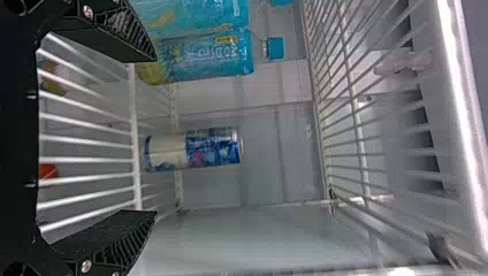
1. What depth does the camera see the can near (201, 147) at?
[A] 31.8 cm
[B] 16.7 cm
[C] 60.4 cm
[A]
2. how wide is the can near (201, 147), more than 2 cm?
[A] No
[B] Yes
[B]
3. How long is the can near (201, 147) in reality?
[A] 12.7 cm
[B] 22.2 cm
[A]
